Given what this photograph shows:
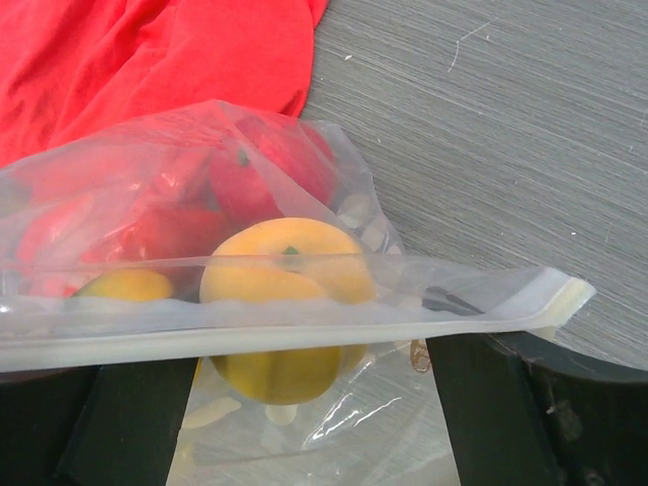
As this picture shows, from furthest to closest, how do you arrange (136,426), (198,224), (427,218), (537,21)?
(537,21)
(427,218)
(198,224)
(136,426)

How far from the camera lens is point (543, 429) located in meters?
0.07

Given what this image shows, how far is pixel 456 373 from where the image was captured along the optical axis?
4.49 inches

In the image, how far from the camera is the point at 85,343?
0.09 m

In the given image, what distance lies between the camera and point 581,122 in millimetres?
296

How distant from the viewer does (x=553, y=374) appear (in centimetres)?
6.8

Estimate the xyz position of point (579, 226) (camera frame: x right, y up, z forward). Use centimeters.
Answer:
(18.7, 1.5, 28.2)

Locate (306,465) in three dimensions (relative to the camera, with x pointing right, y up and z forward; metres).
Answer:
(-0.008, -0.144, 0.262)

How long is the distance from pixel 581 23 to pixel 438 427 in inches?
12.86

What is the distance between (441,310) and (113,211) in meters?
0.21

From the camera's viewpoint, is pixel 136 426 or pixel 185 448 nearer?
pixel 136 426

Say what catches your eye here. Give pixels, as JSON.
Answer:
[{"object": "yellow fruit", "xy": [284, 268]}, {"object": "zipper strip", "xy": [304, 329]}]

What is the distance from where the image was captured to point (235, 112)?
28.3 cm

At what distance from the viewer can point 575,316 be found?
0.27 m

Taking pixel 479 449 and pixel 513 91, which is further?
pixel 513 91

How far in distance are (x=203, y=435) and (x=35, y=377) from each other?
231 mm

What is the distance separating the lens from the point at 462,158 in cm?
29.6

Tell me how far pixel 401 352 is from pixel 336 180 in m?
0.13
